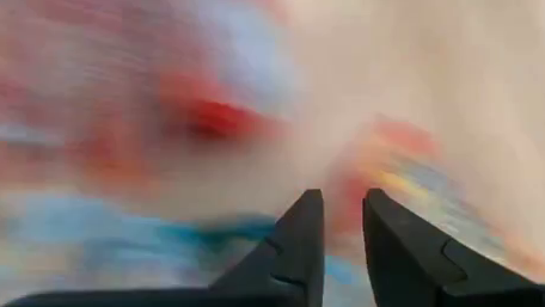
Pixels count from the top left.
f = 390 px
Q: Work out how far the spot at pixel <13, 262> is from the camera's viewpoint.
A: 29.4 cm.
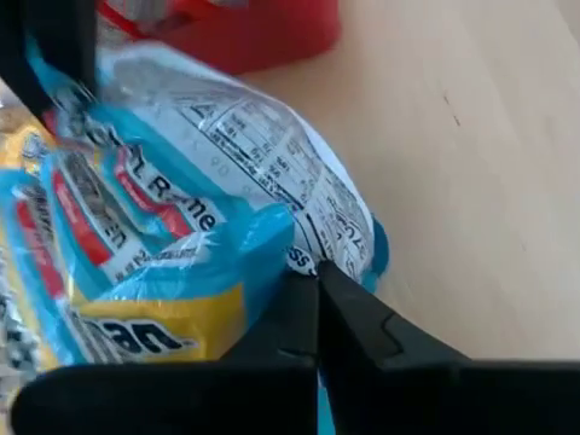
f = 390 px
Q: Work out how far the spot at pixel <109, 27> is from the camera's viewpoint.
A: 21.4 cm.
